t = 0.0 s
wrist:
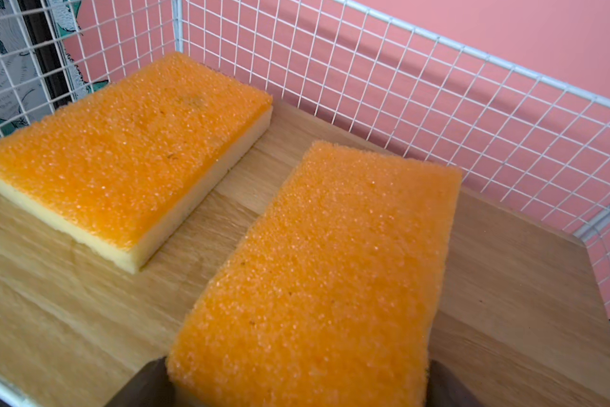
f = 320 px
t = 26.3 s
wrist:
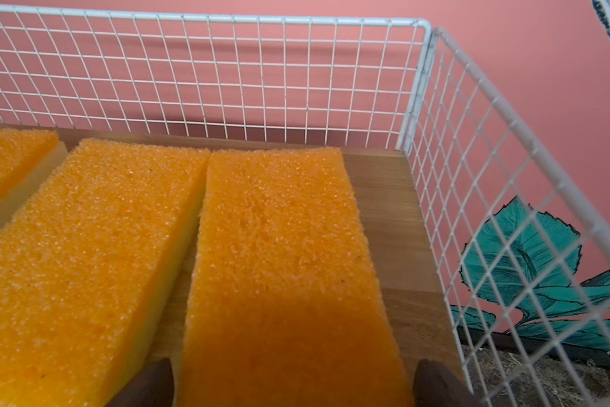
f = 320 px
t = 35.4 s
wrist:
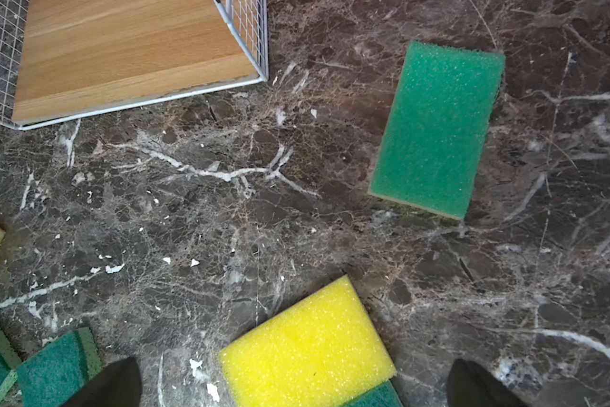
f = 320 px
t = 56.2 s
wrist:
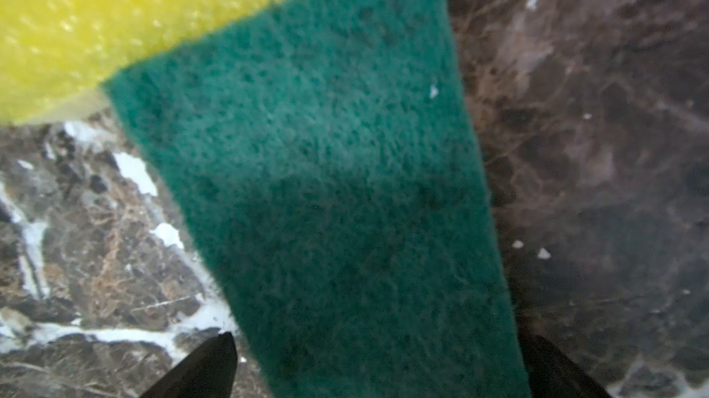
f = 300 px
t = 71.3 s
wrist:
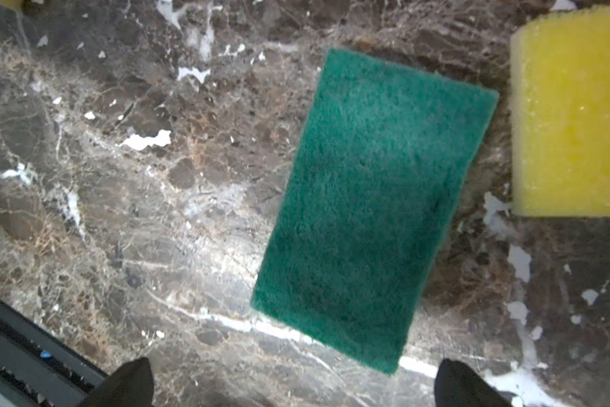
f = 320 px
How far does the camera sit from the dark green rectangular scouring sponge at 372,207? Roughly 5 inches
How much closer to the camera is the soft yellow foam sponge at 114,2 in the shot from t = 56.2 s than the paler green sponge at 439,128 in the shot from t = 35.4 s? 7 inches
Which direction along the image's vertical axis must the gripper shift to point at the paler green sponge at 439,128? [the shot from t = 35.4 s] Up
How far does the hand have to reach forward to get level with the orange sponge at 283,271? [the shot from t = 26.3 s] Roughly 1 inch
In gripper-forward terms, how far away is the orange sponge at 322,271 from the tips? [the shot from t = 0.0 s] Roughly 1 inch
